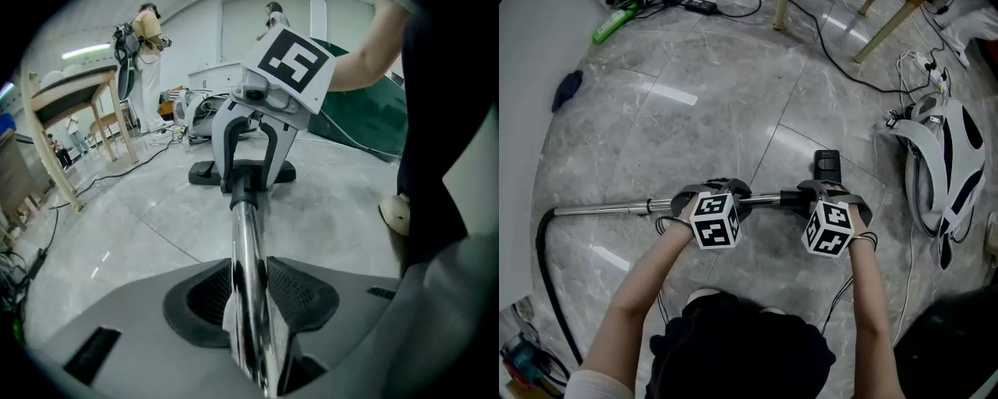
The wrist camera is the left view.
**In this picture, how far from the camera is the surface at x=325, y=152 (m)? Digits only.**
0.464

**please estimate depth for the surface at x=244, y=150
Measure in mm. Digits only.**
431

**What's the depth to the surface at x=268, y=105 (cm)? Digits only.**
12.2

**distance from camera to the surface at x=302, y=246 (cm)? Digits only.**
16.0

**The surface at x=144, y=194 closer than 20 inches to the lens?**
yes

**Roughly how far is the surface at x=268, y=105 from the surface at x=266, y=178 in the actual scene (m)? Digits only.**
0.101

